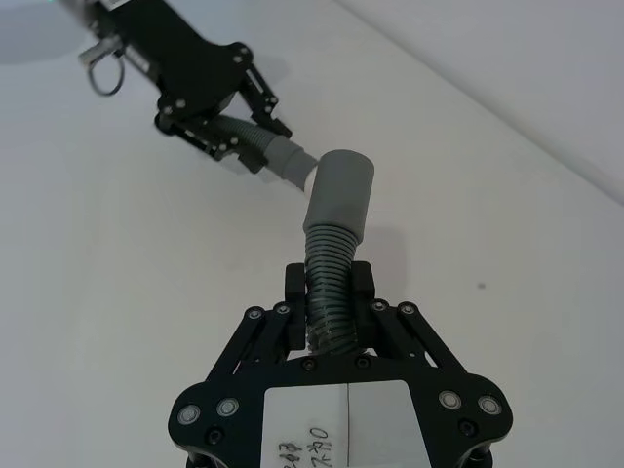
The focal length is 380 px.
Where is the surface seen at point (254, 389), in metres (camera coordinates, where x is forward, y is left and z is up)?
(0.108, 0.017, -0.044)

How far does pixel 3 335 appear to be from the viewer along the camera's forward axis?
239mm

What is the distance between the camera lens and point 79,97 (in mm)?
373

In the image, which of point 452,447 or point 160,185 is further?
point 160,185

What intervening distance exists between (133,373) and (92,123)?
0.801 ft

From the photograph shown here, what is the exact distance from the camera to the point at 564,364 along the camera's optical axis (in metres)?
0.228

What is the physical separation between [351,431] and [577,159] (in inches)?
13.01

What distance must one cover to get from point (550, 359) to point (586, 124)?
0.197 meters

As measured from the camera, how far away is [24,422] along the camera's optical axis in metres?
0.211

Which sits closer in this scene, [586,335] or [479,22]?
[586,335]

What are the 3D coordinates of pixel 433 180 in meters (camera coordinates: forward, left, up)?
(0.306, -0.095, 0.042)

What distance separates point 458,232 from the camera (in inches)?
11.01

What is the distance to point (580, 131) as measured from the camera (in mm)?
312

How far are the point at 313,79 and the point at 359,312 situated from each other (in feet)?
0.971

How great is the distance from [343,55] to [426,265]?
10.13 inches

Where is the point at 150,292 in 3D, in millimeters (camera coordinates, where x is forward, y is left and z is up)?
(258, 111, -40)

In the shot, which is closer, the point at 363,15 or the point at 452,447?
the point at 452,447

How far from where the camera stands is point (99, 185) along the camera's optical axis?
0.308 m

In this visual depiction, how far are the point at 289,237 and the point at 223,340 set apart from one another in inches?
3.38

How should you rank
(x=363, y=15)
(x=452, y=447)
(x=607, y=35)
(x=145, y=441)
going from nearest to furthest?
(x=452, y=447) → (x=145, y=441) → (x=607, y=35) → (x=363, y=15)

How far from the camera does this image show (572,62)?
0.286 meters

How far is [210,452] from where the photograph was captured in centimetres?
9.1

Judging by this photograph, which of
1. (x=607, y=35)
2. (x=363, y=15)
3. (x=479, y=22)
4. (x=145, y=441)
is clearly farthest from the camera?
(x=363, y=15)
